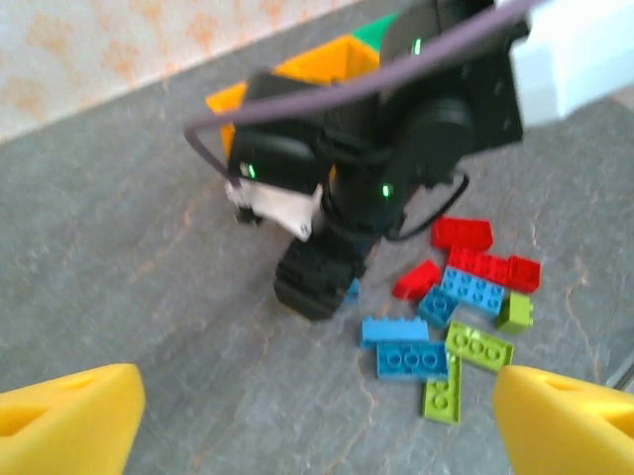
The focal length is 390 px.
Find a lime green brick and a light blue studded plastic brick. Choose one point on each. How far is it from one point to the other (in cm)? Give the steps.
Lime green brick: at (441, 403), depth ≈ 36.0 cm
Light blue studded plastic brick: at (401, 361), depth ≈ 36.8 cm
Difference across the image ≈ 5.1 cm
Depth difference = 36.8 − 36.0 = 0.8 cm
Total distance = √(difference across the image² + depth difference²) = √(5.1² + 0.8²) = 5.2 cm
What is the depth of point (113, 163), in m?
0.53
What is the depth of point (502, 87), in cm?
17.0
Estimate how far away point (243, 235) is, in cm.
46.6
